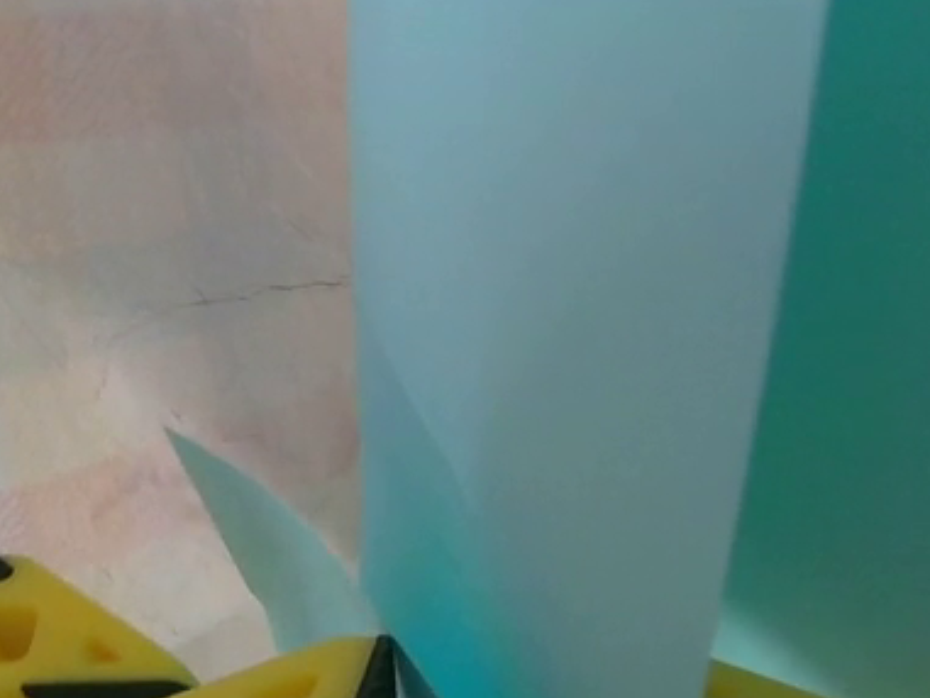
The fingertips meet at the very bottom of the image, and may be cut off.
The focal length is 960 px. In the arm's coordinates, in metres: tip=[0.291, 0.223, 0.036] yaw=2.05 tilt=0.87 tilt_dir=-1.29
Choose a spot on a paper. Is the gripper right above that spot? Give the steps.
Paper: at (606, 174)
Going straight down, the gripper lands at: (487, 684)
Offset right in the image ≈ 0.009 m
Offset up in the image ≈ 0.050 m
Image right, in the arm's axes = (cos(yaw), sin(yaw)) = (cos(2.05), sin(2.05)) = (-0.461, 0.887)
Image up, in the arm's axes = (-sin(yaw), cos(yaw)) = (-0.887, -0.461)
Move = offset right × image right + offset up × image up = 0.009 × (-0.461, 0.887) + 0.050 × (-0.887, -0.461) = (-0.048, -0.015) m
New position = tip + move = (0.291, 0.223) + (-0.048, -0.015) = (0.243, 0.208) m
Length of the move = √((-0.048)² + (-0.015)²) = 0.050 m
Lined up (within 0.02 m)? 0.050 ≥ 0.02, so no
